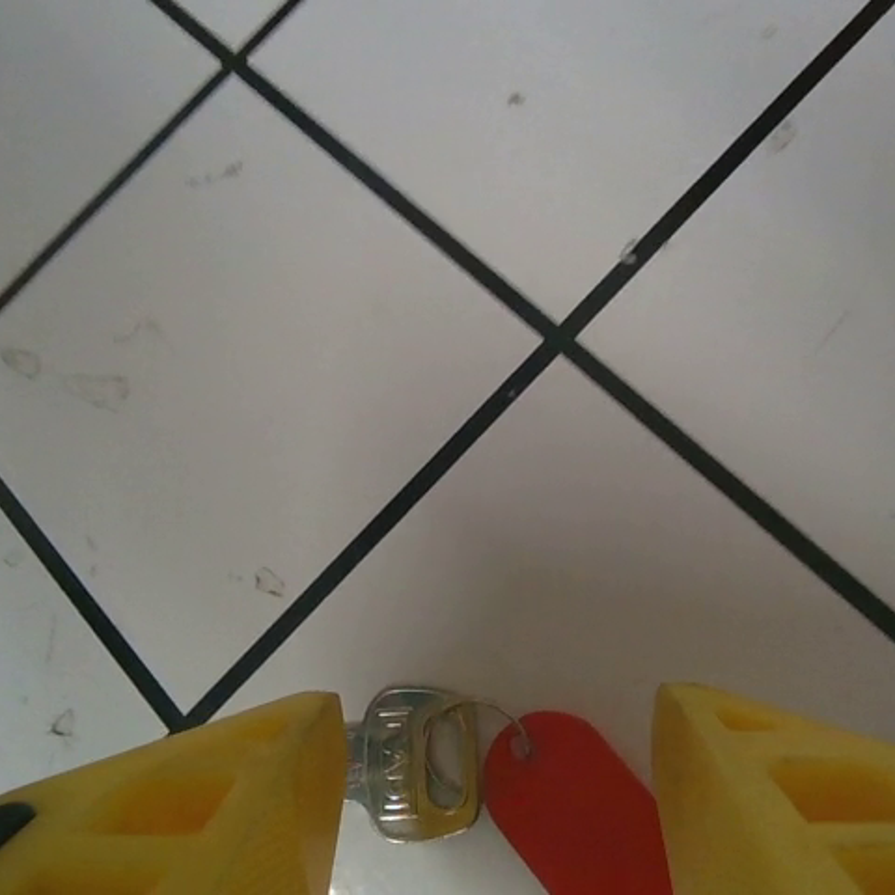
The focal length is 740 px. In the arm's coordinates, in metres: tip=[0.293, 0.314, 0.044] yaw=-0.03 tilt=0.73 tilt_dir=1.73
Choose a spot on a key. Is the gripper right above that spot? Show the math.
Key: pixel (396, 791)
Spot straight below the gripper: (528, 707)
Gap right in the picture: about -0.024 m
Gap up in the picture: about -0.014 m
Picture right, in the arm's axes = (cos(yaw), sin(yaw)) = (cos(-0.03), sin(-0.03)) = (1.000, -0.030)
Picture up, in the arm's axes = (-sin(yaw), cos(yaw)) = (0.030, 1.000)
Move = gap right * picture right + gap up * picture up = -0.024 * (1.000, -0.030) + (-0.014) * (0.030, 1.000) = (-0.024, -0.013) m
Goal = tip + move = (0.293, 0.314) + (-0.024, -0.013) = (0.269, 0.301) m
Length of the move = sqrt((-0.024)^2 + (-0.013)^2) = 0.027 m
Lined up (within 0.02 m)? 0.027 >= 0.02, so no
